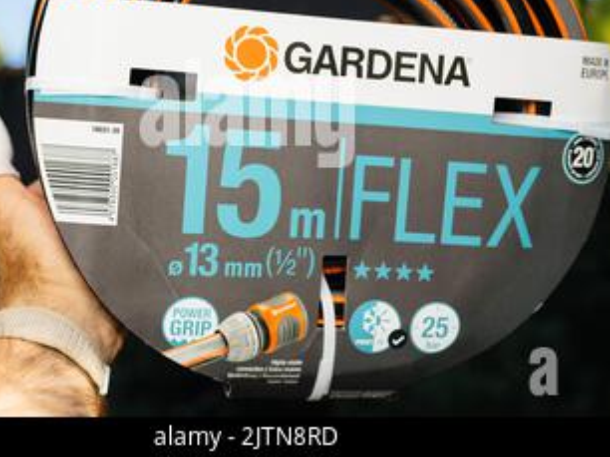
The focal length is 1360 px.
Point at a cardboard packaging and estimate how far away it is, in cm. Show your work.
Pixel: (315, 184)
Endpoints: (36, 156), (595, 208)
Size in the image = sqrt((595 - 36)^2 + (208 - 156)^2) = 561 px
Physical size: about 26.8 cm
Distance = focal length * physical size / size in the image = 1360 * 26.8 / 561 = 65.0 cm
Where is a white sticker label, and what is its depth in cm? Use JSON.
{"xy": [325, 60], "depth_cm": 64.3}
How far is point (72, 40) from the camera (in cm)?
61.7
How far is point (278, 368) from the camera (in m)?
0.650
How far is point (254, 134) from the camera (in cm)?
63.8
